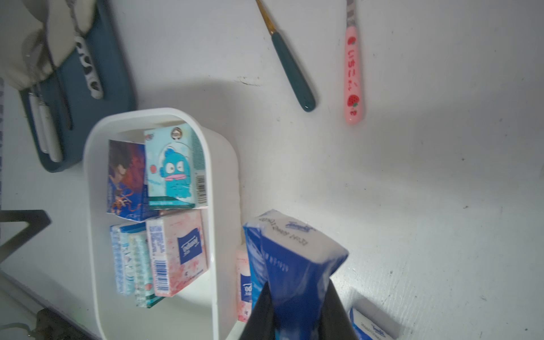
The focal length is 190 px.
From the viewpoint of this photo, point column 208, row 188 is 6.4 in away.
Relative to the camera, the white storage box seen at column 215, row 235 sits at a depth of 6.5 in.
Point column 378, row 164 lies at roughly 6.7 in from the camera.
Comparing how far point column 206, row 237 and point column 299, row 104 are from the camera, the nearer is point column 299, row 104.
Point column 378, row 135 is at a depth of 6.7 in.
